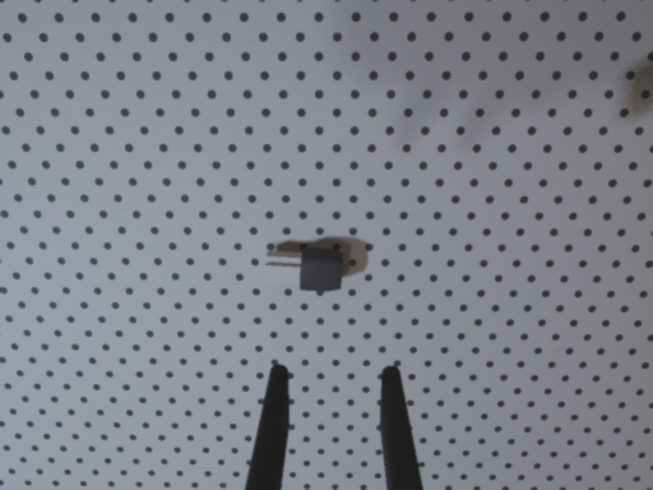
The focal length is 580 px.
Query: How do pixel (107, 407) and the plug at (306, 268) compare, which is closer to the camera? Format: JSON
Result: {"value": "plug at (306, 268)"}
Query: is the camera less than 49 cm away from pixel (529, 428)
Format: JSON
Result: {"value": true}
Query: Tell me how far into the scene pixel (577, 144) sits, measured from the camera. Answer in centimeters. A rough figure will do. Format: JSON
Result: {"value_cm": 23}
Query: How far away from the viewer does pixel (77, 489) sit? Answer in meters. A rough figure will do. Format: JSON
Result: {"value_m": 0.30}
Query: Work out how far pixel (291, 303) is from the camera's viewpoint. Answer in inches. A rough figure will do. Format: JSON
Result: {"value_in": 10}
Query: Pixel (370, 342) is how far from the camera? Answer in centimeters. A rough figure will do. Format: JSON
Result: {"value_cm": 26}
